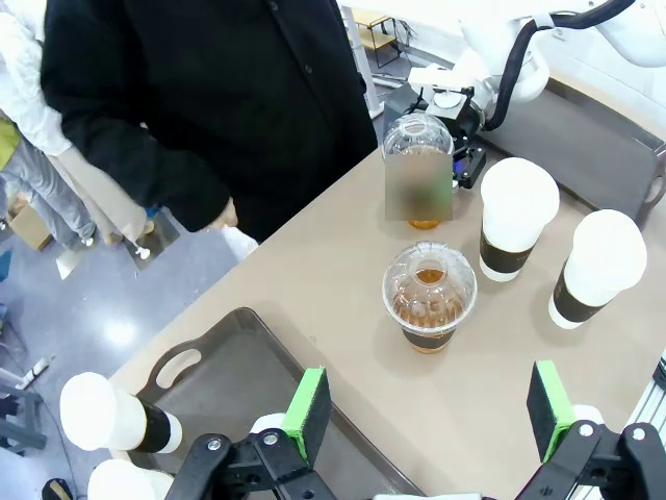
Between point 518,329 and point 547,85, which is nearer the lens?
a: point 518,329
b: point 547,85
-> a: point 518,329
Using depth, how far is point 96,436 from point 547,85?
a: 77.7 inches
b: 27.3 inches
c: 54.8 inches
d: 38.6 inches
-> d: 38.6 inches
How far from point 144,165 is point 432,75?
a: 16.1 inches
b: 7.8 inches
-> a: 16.1 inches
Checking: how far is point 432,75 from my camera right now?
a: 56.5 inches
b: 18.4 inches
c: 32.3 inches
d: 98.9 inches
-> b: 18.4 inches
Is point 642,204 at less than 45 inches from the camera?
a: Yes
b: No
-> a: Yes
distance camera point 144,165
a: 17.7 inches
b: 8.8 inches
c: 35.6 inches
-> a: 17.7 inches
